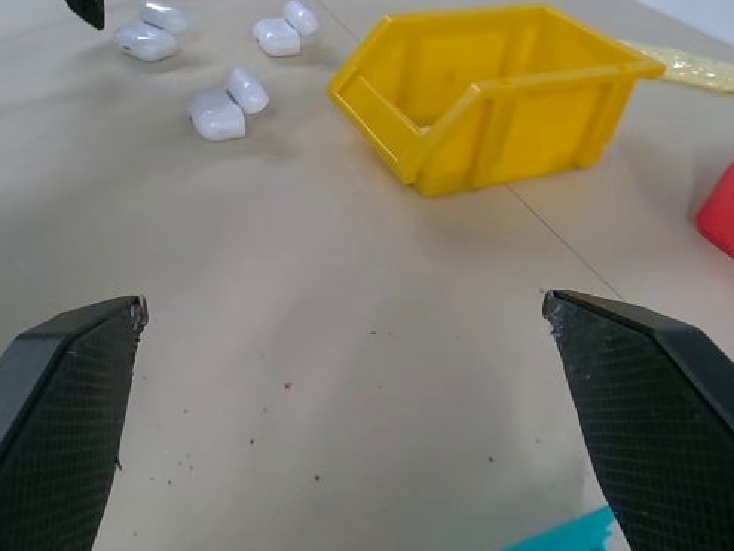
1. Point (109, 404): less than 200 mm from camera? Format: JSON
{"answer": true}
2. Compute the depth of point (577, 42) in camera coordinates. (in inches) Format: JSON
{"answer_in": 17.7}
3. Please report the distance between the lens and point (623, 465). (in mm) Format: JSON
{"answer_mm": 83}
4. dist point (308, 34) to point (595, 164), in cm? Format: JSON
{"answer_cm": 27.1}
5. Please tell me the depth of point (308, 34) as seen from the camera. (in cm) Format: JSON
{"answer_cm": 53.2}
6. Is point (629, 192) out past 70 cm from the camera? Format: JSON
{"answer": false}
